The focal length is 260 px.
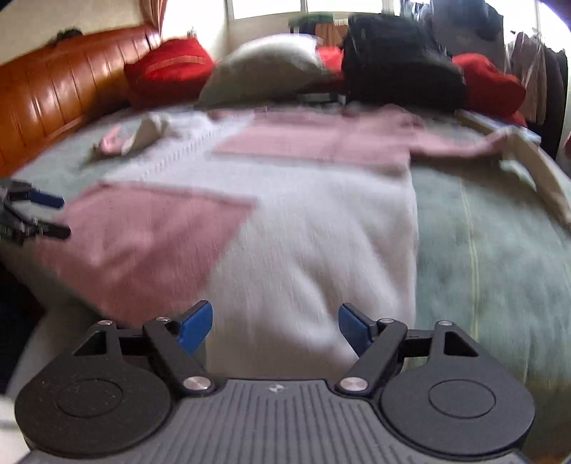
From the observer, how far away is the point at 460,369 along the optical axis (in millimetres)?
53

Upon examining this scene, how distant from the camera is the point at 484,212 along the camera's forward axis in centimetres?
23.1

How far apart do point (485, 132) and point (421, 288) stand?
1.957 ft

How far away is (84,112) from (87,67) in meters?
0.273

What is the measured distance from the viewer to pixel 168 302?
0.188m

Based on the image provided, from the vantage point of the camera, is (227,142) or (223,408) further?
(227,142)

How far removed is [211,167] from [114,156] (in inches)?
11.91

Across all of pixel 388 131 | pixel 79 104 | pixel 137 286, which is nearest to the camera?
pixel 137 286

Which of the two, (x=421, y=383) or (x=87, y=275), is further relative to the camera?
(x=87, y=275)

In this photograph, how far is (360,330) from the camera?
0.336 ft

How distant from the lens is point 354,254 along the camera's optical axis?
0.650ft

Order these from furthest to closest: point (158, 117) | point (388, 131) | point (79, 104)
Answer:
point (79, 104), point (158, 117), point (388, 131)

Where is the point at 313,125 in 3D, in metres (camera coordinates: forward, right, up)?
(0.428, 0.066, 0.209)

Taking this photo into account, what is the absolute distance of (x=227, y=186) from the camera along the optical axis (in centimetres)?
28.9

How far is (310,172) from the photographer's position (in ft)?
0.971

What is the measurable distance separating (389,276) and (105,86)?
1614 mm

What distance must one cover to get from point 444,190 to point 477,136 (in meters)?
0.379

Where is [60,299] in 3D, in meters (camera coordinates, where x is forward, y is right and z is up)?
(0.208, -0.227, -0.057)

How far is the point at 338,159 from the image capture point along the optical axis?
0.316m

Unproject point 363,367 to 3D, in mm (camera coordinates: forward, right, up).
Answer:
(64, 24, -33)

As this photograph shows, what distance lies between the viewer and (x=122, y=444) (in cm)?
3.2

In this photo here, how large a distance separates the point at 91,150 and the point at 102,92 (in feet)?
2.911

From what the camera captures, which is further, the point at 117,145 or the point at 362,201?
the point at 117,145
